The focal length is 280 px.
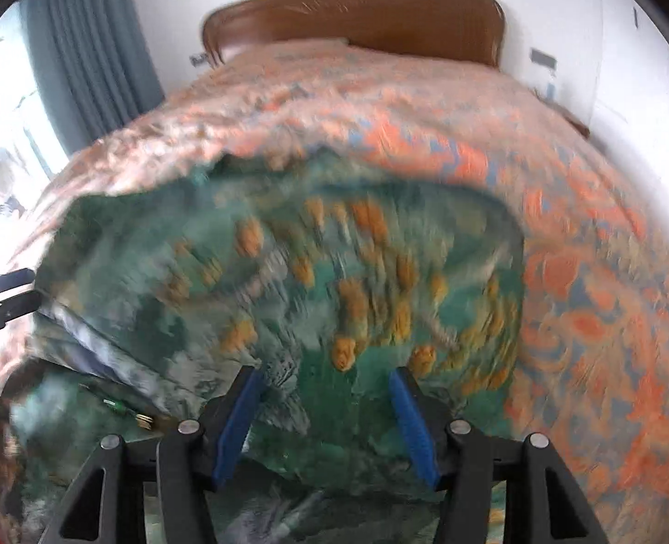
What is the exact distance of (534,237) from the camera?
23.6cm

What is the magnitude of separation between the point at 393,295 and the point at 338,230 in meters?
0.055

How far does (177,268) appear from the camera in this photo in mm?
174

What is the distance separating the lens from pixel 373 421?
0.113 m

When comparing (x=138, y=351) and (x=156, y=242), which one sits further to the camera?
(x=156, y=242)

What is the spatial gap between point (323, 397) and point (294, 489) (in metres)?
0.050

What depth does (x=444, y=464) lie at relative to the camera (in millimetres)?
58

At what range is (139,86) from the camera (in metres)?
1.522

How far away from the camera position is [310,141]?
0.396 m

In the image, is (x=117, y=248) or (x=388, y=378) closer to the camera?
(x=388, y=378)

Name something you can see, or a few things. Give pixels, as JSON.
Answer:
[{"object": "brown wooden headboard", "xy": [357, 23]}]

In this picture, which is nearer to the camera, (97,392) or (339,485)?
(339,485)

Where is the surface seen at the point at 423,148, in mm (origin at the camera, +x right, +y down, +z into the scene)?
(118, -165, 341)

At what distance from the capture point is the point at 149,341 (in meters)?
0.141

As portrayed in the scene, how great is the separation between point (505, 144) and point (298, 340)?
449 mm

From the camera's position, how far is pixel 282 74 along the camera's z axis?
0.989 metres

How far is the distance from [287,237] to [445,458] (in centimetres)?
15.1

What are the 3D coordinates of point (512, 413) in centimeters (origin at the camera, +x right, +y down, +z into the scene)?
(11.8, 8.9, 14.2)
